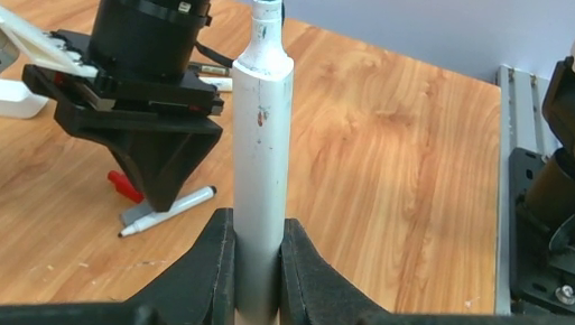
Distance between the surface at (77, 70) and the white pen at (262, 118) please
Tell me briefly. From the surface at (77, 70) to the white pen at (262, 118) it is 17.0 centimeters.
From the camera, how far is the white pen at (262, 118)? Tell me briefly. The white pen at (262, 118) sits 9.7 centimeters from the camera.
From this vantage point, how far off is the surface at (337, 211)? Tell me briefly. Measured from the camera, the surface at (337, 211) is 40.1 centimeters away.
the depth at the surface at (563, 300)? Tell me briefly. Seen from the camera, the surface at (563, 300) lies at a depth of 36.5 centimeters.
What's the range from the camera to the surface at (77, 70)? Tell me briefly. The surface at (77, 70) has a depth from the camera of 23.1 centimeters.
